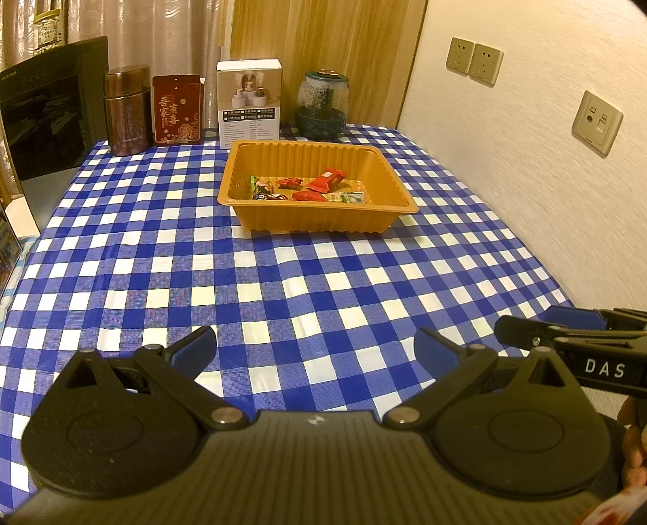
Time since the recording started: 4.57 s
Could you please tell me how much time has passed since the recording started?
4.57 s
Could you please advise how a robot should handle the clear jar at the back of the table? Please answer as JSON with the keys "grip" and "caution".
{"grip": "Hold it gently but securely around its body and keep it upright.", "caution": "It may be breakable, so please move it slowly and avoid knocking it against the nearby box."}
How far does the camera sit from the blue-and-white checked tablecloth at pixel (x=283, y=283)?
Looks like 36.9cm.
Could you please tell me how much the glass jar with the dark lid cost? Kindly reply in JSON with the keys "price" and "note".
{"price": null, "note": "I'm sorry, but the price can't be determined from the photo."}
camera to the red box at pixel (x=177, y=109) distance pls
The depth is 55.3cm.
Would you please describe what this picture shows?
A dark gripper reaches over a table with a checkered blue and white cloth, where an orange tray holds some small wrapped items and a few containers and boxes stand at the back near a wall.
The orange plastic tray at pixel (x=316, y=220) or the white carton at pixel (x=249, y=101): which one is farther away from the camera?
The white carton, I'd say.
From where this photo was taken, how far away is the point at (x=135, y=108)?
50.3cm or so.
